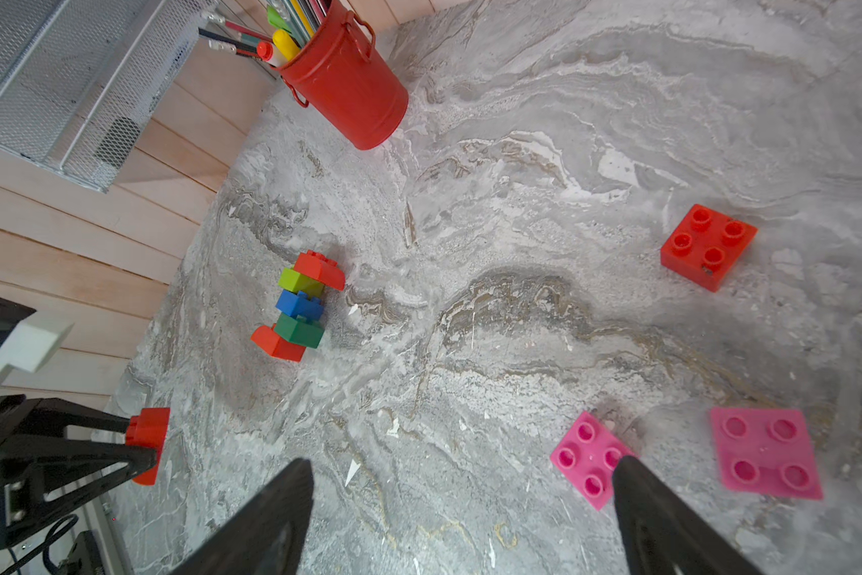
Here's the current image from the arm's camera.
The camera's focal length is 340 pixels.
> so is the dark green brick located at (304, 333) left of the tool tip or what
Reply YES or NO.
YES
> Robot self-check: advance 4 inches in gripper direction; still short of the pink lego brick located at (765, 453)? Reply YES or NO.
NO
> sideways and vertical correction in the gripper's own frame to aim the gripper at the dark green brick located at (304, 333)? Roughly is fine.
The in-plane displacement from the gripper axis to the dark green brick located at (304, 333) amounts to 6 inches left and 4 inches down.
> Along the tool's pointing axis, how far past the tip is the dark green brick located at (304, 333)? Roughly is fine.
The approach-axis offset between the TCP and the dark green brick located at (304, 333) is 8 inches.
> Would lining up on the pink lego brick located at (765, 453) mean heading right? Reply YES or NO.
YES
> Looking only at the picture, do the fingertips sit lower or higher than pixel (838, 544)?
The fingertips are higher in the picture.
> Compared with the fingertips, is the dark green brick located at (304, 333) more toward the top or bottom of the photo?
The dark green brick located at (304, 333) is nearer the top of the photo than the fingertips.
